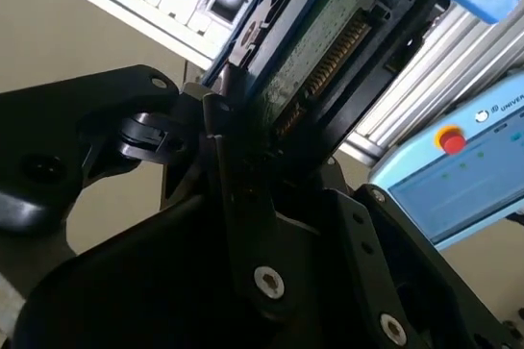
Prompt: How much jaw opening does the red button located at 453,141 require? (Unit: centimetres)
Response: 3.0 cm

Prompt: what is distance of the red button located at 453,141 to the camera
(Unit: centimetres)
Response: 48.5 cm

